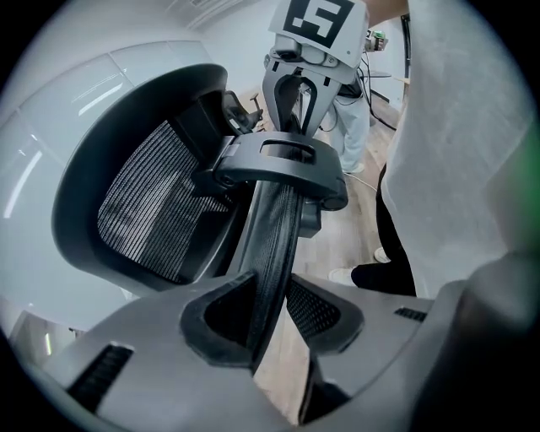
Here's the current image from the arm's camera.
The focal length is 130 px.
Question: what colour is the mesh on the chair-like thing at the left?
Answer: black or dark grey

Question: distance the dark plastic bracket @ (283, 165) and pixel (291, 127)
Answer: around 106 mm

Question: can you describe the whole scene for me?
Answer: a grey gripper is holding a dark strap-like piece, and another gripper with a black and white marker on it is at the top. there's a black mesh chair part on the left and someone in light clothing on the right. the room has pale walls and a light wood-look floor.

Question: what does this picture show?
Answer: a fisheye view of a gripper holding a long dark piece next to a black mesh chair part, with another gripper above and a person standing on the right.

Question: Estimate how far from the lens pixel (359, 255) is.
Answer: around 728 mm

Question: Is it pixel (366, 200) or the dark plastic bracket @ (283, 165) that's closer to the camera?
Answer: the dark plastic bracket @ (283, 165)

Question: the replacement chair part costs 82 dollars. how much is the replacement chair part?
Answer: it costs 82 dollars.

